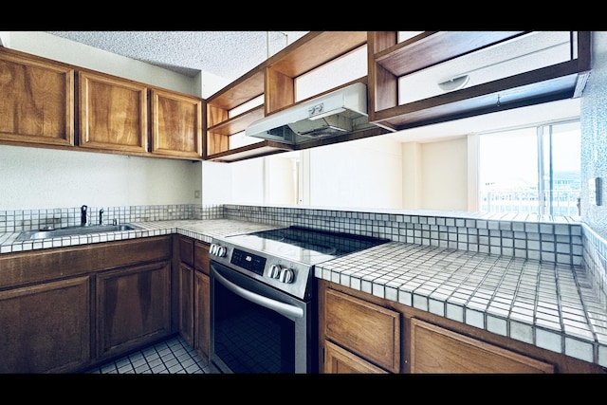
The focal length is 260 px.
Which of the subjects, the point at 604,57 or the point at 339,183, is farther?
the point at 339,183

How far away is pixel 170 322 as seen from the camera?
1.88 m

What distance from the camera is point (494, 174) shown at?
4980mm

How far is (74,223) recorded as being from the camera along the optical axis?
201cm

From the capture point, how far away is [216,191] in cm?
262

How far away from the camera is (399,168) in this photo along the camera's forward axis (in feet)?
20.6

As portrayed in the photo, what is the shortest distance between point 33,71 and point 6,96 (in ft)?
0.70

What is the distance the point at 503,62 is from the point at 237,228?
280cm

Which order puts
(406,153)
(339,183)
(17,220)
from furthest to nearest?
(406,153) > (339,183) > (17,220)

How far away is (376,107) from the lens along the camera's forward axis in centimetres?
119

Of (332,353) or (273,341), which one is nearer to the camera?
(332,353)

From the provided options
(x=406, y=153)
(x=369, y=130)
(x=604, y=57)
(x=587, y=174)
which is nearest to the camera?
(x=604, y=57)

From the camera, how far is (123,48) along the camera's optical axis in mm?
2090

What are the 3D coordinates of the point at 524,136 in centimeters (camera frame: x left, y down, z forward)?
(-396, -119, 457)

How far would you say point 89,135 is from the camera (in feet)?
5.84

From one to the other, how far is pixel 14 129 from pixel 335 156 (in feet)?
11.4

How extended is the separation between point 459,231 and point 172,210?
2417mm

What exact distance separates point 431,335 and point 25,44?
298 cm

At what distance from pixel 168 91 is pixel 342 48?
59.2 inches

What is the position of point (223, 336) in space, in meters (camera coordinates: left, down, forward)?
(0.43, 0.72, 1.38)

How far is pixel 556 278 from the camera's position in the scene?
780 mm

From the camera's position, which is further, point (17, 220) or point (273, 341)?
point (17, 220)

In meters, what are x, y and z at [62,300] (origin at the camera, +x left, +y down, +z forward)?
(1.38, 0.56, 1.46)
